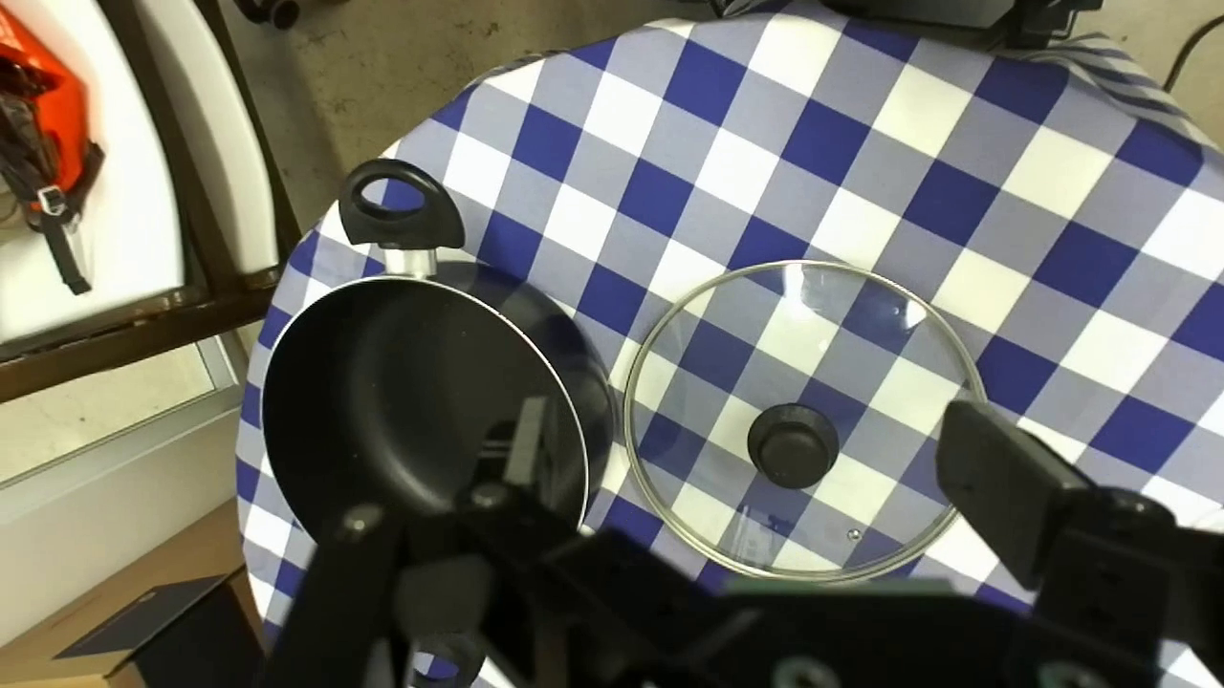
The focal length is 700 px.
Which way should the gripper drift, left or right, to bump into the pot handle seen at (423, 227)?
(a) right
(b) left
Answer: b
Which way in the image would the lid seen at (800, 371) need to slide to cover the pot handle, right or left?
(a) left
(b) right
Answer: a
Moving your eyes downward from the top of the picture, which do you hit first: the lid or the pot handle?
(a) the lid
(b) the pot handle
Answer: b
Want the lid farther from the image centre? Push it from which side, left or right?
(a) left
(b) right
Answer: a
